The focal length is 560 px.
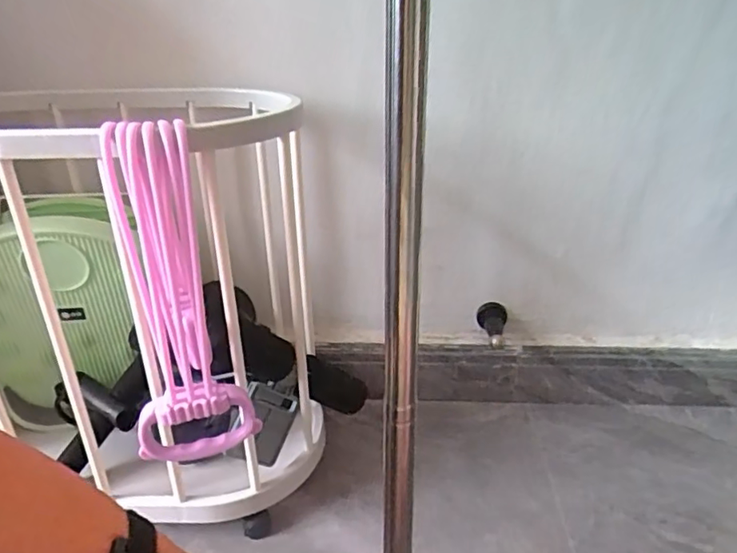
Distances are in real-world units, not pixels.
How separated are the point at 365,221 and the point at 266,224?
0.180m

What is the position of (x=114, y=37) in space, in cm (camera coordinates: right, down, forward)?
(-34.6, -32.5, 76.1)

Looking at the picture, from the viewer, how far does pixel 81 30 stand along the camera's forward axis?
2.566 feet

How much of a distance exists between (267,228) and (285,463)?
0.269 m

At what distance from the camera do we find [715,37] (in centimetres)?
68.3

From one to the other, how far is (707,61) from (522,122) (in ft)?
0.812

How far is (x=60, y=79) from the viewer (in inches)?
32.78

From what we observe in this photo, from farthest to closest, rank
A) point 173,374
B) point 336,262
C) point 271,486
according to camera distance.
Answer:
point 336,262 → point 271,486 → point 173,374

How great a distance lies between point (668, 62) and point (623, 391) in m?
0.477

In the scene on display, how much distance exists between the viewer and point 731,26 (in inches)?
26.73

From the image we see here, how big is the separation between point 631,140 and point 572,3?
195 millimetres

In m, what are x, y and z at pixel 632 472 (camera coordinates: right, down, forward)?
(0.349, 0.259, 0.736)

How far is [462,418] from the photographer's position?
2.742ft

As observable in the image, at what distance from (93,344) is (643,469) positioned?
0.728 meters

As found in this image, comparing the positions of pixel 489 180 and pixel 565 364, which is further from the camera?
pixel 565 364

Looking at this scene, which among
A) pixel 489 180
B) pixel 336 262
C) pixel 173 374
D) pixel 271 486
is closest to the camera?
pixel 173 374

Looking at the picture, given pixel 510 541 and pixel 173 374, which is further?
pixel 510 541

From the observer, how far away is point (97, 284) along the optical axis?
651 mm

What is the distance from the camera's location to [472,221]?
752 mm

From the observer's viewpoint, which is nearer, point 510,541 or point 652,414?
point 510,541

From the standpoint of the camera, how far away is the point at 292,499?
0.701m

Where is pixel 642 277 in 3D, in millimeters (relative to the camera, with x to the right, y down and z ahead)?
(396, 2, 807)

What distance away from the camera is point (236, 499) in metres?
0.611
